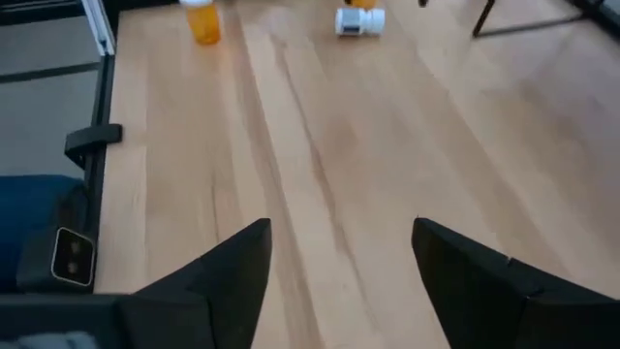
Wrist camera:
Which way would a fan aimed from the orange medicine bottle at [203, 19] at the white bottle at [358, 22] push the air, right or left as seen by the camera?
(1) right (2) left
-> 1
If the image were rotated 180 degrees, which side of the white bottle at [358, 22] would the orange medicine bottle at [203, 19] be on, right or left?
(1) right (2) left
-> 1
